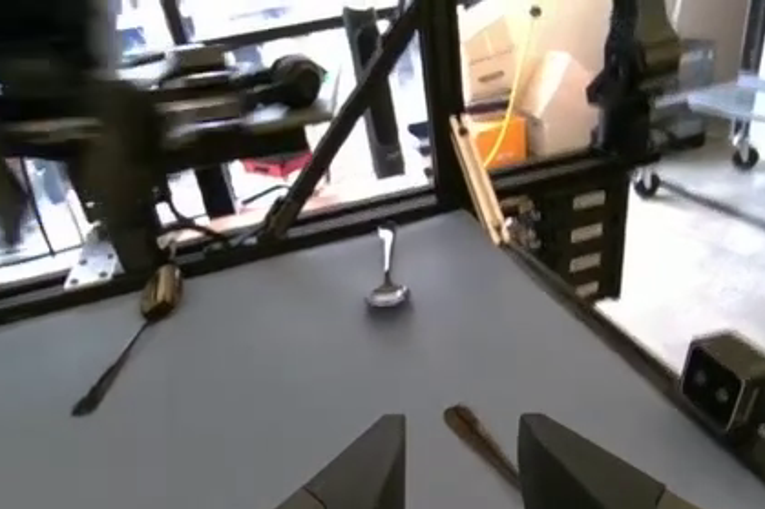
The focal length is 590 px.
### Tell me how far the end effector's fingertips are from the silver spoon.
0.432 m in a straight line.

